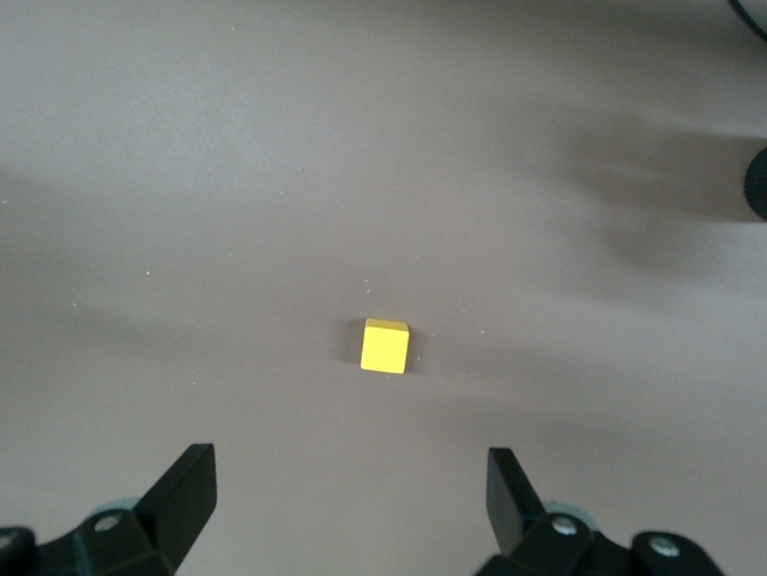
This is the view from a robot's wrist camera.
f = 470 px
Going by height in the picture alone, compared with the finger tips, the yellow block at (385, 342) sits higher.
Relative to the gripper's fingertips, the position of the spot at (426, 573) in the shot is lower.
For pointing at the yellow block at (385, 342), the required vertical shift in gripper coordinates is down.
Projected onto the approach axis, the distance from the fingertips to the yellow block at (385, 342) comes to 359 millimeters.
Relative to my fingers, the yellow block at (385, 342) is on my right.
